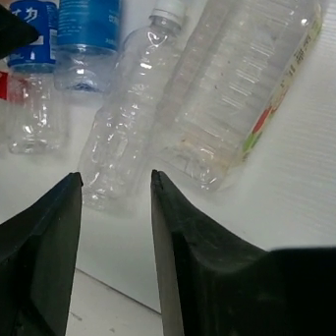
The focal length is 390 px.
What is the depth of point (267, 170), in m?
0.34
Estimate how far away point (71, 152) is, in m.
0.45
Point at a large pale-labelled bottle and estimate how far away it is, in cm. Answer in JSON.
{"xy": [246, 78], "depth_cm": 29.3}
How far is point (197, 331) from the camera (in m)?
0.06
